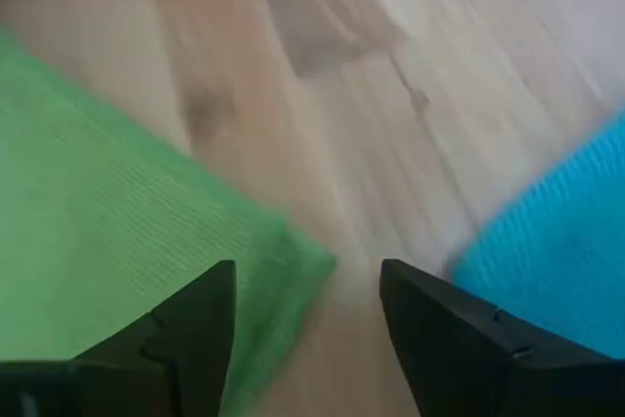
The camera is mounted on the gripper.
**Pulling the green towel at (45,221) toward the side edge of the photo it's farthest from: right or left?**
Right

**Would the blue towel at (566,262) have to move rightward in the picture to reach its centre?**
No

